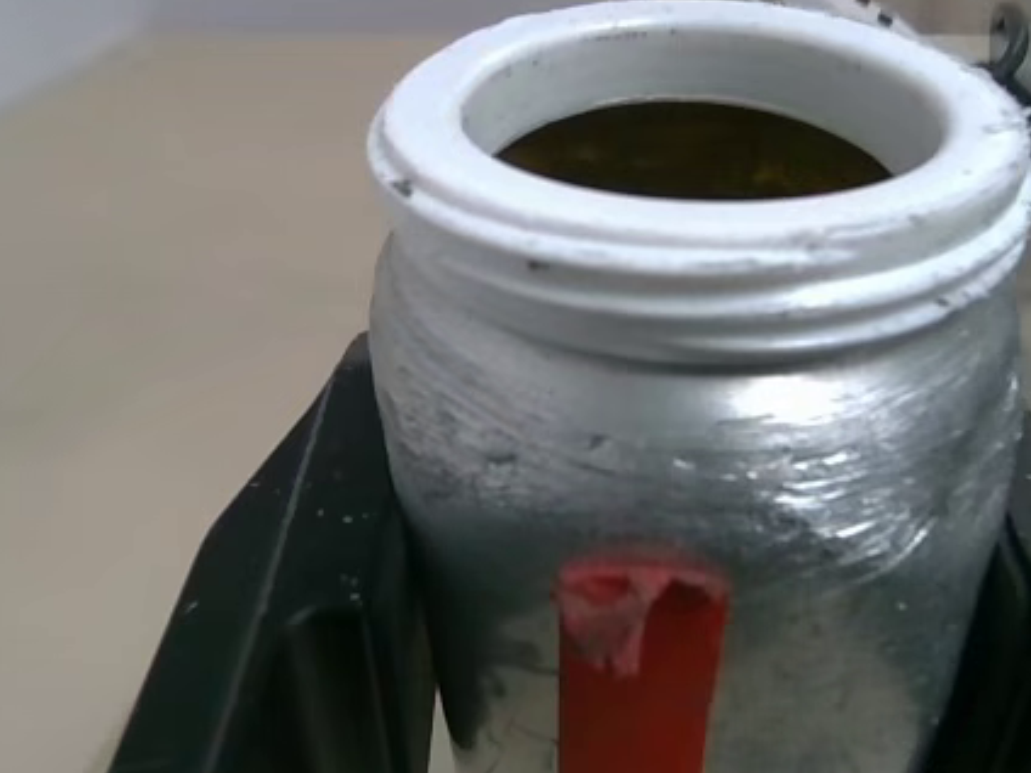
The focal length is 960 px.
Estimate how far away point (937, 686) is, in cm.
6.3
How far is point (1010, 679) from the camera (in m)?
0.062
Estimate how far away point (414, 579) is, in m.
0.066
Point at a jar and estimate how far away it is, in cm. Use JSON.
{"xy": [757, 385], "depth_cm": 5.3}
